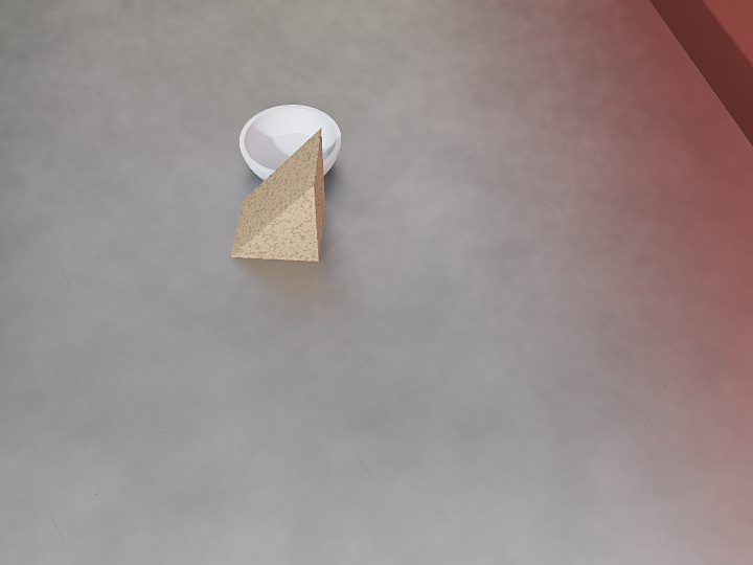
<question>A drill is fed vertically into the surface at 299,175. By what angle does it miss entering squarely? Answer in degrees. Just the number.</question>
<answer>51</answer>
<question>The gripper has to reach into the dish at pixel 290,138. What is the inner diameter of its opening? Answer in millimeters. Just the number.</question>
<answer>72</answer>
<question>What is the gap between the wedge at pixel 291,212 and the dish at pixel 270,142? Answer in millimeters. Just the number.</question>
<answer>6</answer>
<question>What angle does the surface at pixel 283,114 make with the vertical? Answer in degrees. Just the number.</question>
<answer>13</answer>
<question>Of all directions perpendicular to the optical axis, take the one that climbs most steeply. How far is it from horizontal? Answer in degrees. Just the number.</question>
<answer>36</answer>
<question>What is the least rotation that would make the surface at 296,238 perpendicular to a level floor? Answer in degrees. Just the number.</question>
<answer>0</answer>
